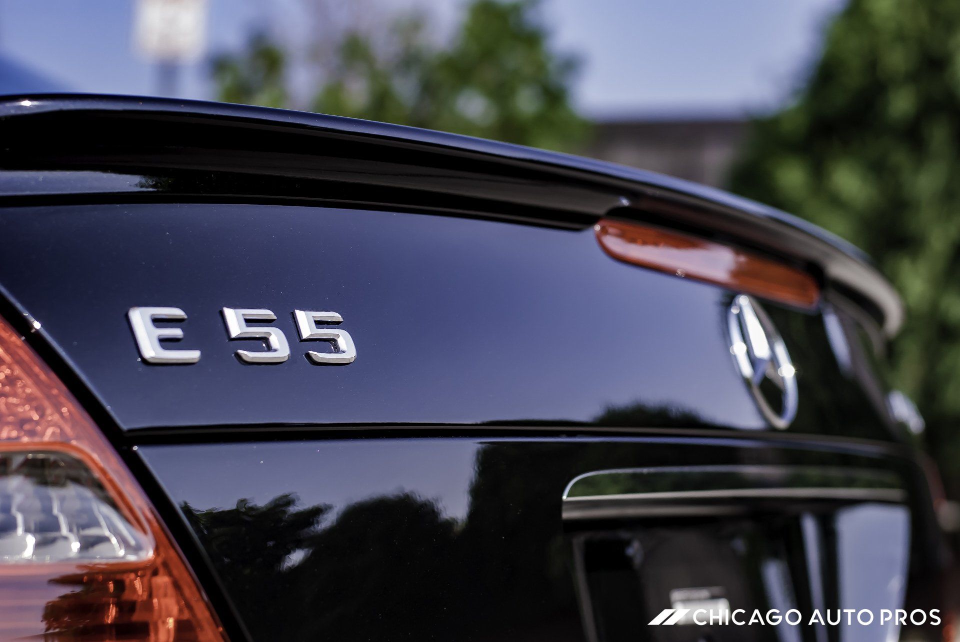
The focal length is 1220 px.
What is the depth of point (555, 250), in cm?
67.2
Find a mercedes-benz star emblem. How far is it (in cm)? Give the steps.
Pixel: (762, 361)
Endpoints: (738, 295), (787, 425)
Apparent size = √((787 - 738)² + (425 - 295)²) = 139 px
Physical size ≈ 8.5 cm
Distance from the camera = focal length · physical size / apparent size = 1220 · 8.5 / 139 = 74.6 cm
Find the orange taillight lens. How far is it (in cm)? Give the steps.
Pixel: (707, 261)
Endpoints: (593, 229), (818, 294)
Apparent size = √((818 - 593)² + (294 - 229)²) = 234 px
Physical size ≈ 14.2 cm
Distance from the camera = focal length · physical size / apparent size = 1220 · 14.2 / 234 = 74.0 cm
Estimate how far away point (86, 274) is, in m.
0.548
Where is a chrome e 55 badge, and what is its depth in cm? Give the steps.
Pixel: (242, 331)
Endpoints: (134, 333), (351, 338)
Apparent size = √((351 - 134)² + (338 - 333)²) = 217 px
Physical size ≈ 10.1 cm
Distance from the camera = focal length · physical size / apparent size = 1220 · 10.1 / 217 = 56.8 cm
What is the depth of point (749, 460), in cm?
71.5
